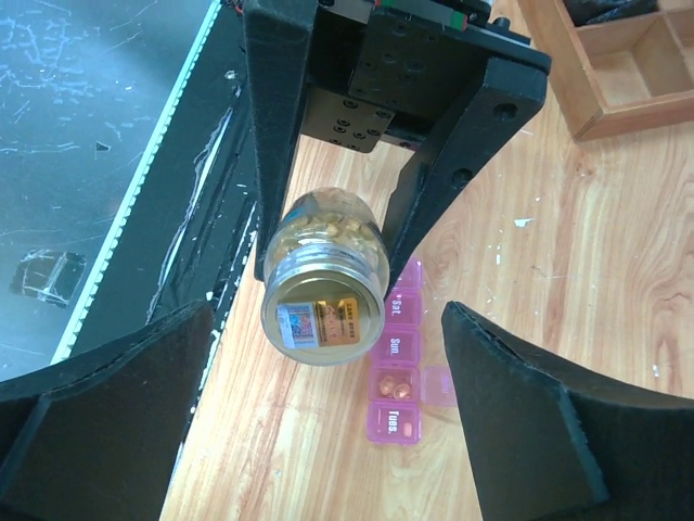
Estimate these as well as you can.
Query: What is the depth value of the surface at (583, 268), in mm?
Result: Roughly 364mm.
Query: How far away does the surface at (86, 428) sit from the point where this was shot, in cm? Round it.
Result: Roughly 8cm.
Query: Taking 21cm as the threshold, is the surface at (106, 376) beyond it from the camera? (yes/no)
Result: No.
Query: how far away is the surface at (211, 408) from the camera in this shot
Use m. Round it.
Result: Roughly 0.34m.
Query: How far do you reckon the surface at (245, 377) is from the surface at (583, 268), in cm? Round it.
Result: Roughly 30cm.
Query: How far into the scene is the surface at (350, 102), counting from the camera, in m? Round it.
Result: Roughly 0.18m.
